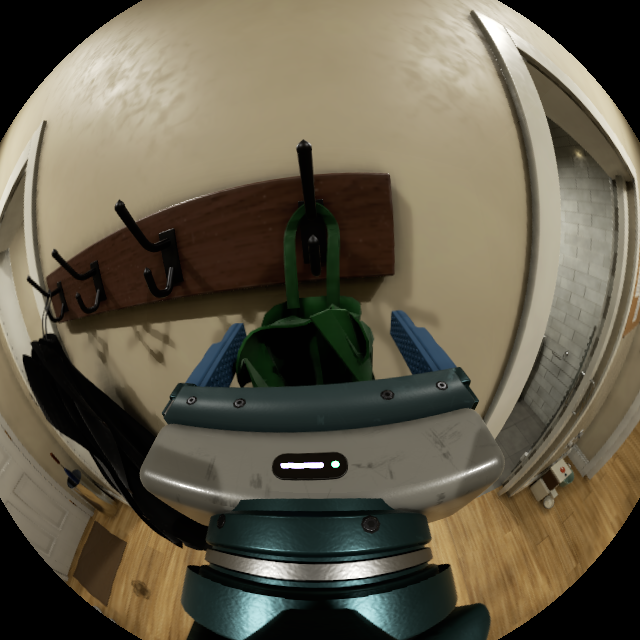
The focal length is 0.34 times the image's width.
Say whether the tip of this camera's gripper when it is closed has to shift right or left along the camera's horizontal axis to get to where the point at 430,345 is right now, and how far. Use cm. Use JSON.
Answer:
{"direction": "right", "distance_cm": 6.3}

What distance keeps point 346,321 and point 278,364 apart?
7.9 centimetres

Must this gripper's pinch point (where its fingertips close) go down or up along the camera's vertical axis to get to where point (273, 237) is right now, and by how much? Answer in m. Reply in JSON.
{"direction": "up", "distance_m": 0.080}

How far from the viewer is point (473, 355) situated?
0.263 metres

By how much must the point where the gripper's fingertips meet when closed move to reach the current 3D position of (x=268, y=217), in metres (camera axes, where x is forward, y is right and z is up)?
(0.015, -0.044, 0.098)

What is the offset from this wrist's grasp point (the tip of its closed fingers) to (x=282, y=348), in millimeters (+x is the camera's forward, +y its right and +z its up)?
(9, -28, -16)

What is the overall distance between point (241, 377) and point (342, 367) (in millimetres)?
79

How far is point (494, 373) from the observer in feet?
0.918

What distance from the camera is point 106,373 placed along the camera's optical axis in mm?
274

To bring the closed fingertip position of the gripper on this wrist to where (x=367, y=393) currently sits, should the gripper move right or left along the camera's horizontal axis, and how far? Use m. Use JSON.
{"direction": "right", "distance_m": 0.018}

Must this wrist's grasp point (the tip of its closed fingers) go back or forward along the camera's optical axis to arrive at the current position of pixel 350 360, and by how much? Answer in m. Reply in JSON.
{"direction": "back", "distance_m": 0.039}

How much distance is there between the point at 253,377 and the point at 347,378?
0.414 feet

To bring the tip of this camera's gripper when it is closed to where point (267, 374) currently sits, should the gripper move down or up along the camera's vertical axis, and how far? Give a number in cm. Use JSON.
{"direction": "down", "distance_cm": 3.0}

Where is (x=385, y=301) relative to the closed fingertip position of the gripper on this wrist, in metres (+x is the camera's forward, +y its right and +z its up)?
(0.066, 0.072, 0.026)

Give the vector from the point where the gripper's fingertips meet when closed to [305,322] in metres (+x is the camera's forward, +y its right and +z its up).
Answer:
(-0.022, -0.008, 0.005)

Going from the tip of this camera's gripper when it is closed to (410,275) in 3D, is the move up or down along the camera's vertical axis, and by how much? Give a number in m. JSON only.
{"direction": "up", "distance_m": 0.054}

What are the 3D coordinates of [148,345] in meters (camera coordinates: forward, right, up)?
(0.249, -0.246, -0.037)

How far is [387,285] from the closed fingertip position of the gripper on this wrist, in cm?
10.3

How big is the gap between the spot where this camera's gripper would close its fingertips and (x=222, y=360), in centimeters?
7.3

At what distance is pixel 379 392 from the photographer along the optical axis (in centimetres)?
6.9
